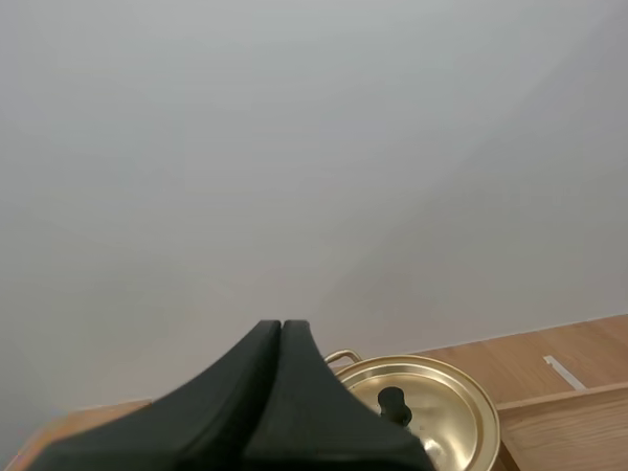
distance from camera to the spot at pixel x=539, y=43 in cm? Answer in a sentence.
The range from the camera to the spot at pixel x=539, y=43 is 44.7 cm.
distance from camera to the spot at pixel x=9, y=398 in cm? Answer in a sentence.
The range from the camera to the spot at pixel x=9, y=398 is 54.6 cm.
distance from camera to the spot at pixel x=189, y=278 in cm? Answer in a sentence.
The range from the camera to the spot at pixel x=189, y=278 is 51.2 cm.
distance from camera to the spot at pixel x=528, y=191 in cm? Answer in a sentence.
The range from the camera to the spot at pixel x=528, y=191 is 50.8 cm.
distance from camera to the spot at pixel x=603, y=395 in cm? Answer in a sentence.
The range from the camera to the spot at pixel x=603, y=395 is 41.3 cm.
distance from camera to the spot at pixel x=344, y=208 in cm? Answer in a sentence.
The range from the camera to the spot at pixel x=344, y=208 is 49.6 cm.
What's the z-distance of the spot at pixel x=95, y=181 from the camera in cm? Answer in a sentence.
The camera depth at the spot at pixel x=95, y=181 is 46.3 cm.
